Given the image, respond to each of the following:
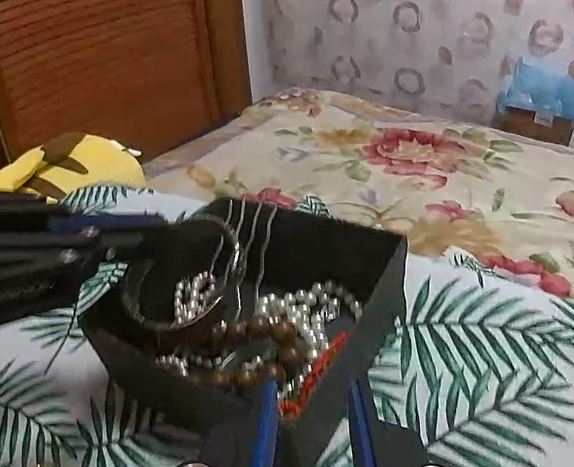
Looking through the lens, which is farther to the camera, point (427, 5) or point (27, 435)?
point (427, 5)

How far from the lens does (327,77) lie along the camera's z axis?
2.177m

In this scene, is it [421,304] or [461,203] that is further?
[461,203]

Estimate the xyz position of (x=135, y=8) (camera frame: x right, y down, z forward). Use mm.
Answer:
(-408, -609, 1023)

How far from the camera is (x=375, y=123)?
4.222 ft

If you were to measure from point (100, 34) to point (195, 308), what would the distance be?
98.0cm

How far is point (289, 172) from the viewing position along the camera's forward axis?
106.1 centimetres

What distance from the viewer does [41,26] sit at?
0.799 metres

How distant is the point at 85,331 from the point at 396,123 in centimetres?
122.9

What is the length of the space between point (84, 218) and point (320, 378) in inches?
4.87

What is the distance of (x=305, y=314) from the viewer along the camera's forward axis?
0.833 feet

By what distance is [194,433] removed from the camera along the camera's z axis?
0.666 feet

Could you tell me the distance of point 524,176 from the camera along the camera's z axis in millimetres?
989

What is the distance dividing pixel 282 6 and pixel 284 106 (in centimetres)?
103.8

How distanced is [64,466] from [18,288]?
0.133m

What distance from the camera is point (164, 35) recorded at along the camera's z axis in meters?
1.142

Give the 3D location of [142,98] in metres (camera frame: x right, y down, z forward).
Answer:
(-0.401, -0.379, 1.138)

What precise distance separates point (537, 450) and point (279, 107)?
4.317ft

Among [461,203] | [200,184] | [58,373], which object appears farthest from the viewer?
[200,184]

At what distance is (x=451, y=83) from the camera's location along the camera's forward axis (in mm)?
1867

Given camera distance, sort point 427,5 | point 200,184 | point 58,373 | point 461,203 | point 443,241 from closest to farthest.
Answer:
point 58,373 < point 443,241 < point 461,203 < point 200,184 < point 427,5

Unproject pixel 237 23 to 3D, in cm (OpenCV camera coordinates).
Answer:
(-26.0, -106.2, 203.8)

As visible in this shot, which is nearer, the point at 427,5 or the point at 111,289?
the point at 111,289
